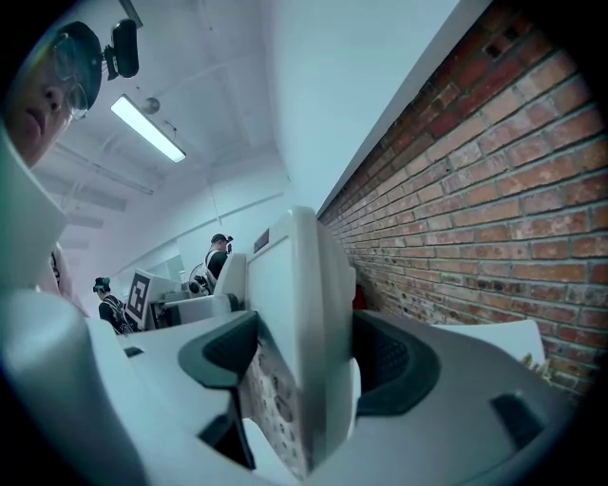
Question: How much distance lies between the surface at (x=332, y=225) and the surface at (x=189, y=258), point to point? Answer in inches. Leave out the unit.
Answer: 98.7

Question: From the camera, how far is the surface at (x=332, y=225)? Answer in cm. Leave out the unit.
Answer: 164.8

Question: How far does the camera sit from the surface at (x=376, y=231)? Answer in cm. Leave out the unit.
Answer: 85.4

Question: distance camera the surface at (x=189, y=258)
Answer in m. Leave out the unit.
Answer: 2.178

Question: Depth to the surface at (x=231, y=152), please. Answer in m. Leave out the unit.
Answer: 2.148

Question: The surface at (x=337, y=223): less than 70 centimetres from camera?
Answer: No.

